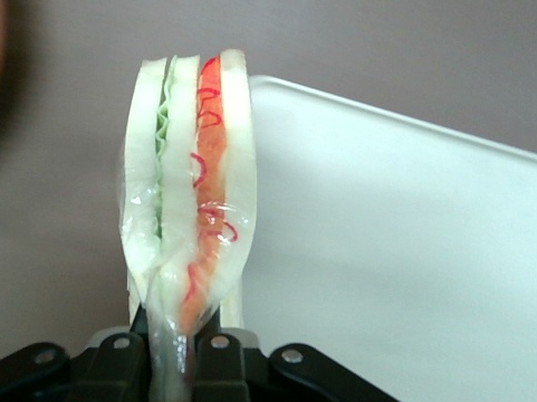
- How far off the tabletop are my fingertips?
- Approximately 17.3 cm.
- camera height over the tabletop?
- Approximately 32.1 cm.
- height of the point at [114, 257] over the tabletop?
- Approximately 0.0 cm.
